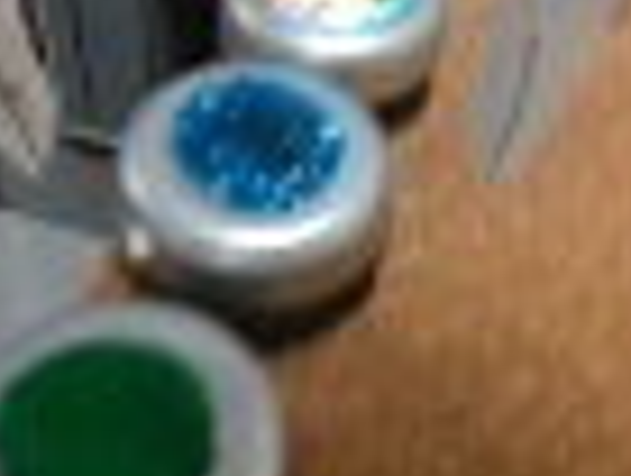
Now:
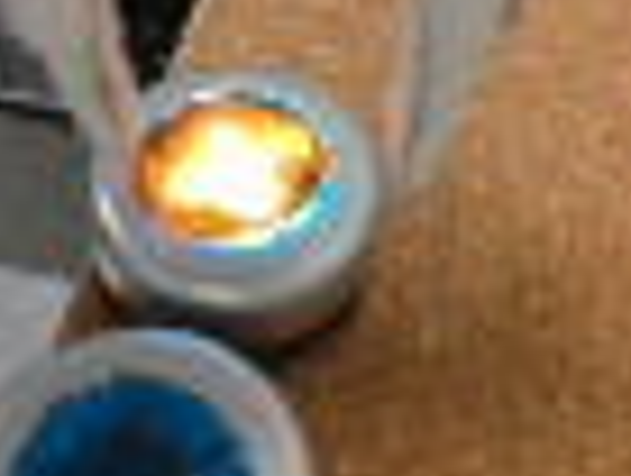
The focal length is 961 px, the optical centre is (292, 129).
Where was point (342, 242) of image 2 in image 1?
[415, 32]
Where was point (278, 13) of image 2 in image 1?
out of view
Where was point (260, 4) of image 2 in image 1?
out of view
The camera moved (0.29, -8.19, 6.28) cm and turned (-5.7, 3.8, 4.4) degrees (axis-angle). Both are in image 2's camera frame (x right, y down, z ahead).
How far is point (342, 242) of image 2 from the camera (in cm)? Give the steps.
Same point in image 1: (415, 32)
Lens distortion: small
With the camera's turn undone = (415, 32) rotated by (5.7, -3.8, -4.4) degrees = (341, -72)
Shift in y = -72 - 242 = -314 px
Pixels from centre = -72 - 129 = -201 px
Depth = (focal length · move down - pixels from centre · move ahead) / shift = (961 · (-8.19) - (-201) · 6.28) / (-314) = (-7870.59 - (-1262.28)) / (-314) = -6608.31 / (-314) = 21.0 cm
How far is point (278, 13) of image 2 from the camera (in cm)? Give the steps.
Same point in image 1: out of view, so can't triangulate
Estimated depth ≈ 30.5 cm
